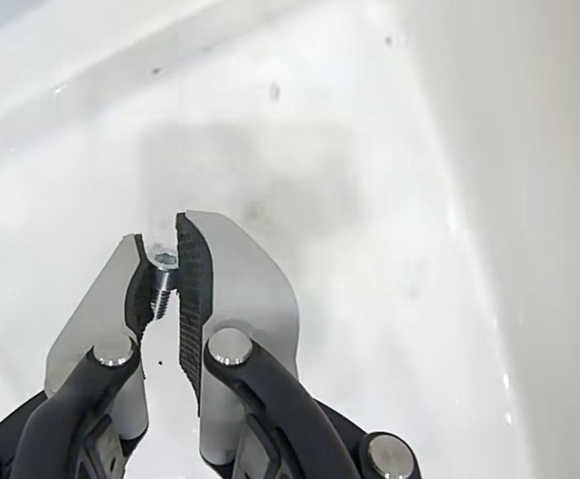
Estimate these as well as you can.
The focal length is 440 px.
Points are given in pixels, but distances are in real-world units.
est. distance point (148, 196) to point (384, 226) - 8.1 centimeters
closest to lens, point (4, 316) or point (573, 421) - Point (4, 316)
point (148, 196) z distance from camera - 14.1 centimeters
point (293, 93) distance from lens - 13.9 centimeters
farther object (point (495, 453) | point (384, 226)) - Point (495, 453)
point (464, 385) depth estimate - 18.0 centimeters
